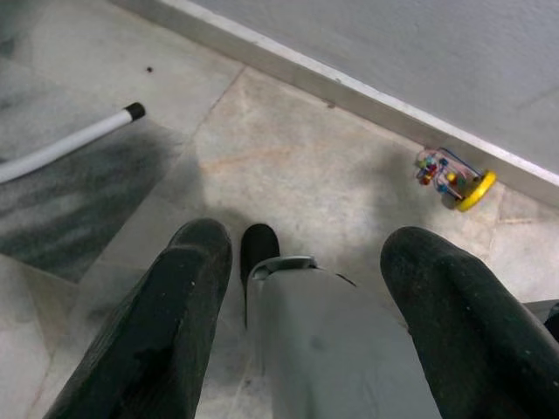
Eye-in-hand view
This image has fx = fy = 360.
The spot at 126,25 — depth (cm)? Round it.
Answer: 65 cm
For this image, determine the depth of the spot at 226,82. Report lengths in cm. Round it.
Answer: 66 cm
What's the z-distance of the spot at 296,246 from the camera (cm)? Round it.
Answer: 65 cm
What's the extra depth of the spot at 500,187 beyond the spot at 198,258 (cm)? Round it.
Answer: 63 cm
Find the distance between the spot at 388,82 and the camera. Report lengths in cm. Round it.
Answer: 57 cm
